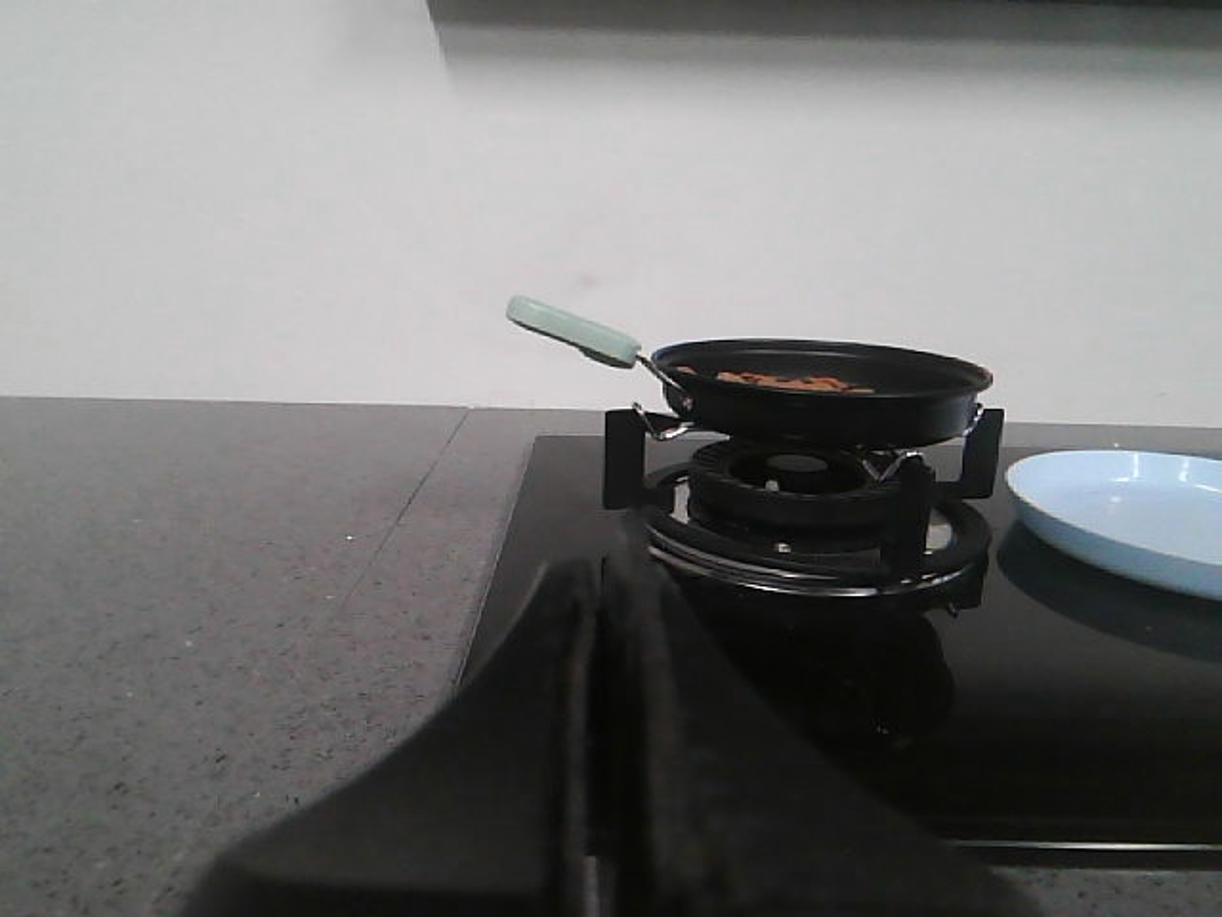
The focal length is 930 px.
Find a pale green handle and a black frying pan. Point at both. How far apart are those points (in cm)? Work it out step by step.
Pale green handle: pixel (600, 342), depth ≈ 42.1 cm
Black frying pan: pixel (909, 396), depth ≈ 39.9 cm
Difference in the image plane ≈ 13.4 cm
Depth difference = 42.1 − 39.9 = 2.2 cm
Straight-line distance = √(difference in the image plane² + depth difference²) = √(13.4² + 2.2²) = 13.6 cm
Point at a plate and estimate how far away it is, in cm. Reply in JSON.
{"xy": [1135, 514], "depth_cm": 50.9}
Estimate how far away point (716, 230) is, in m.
0.723
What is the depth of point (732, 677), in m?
0.092
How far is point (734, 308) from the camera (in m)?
0.740
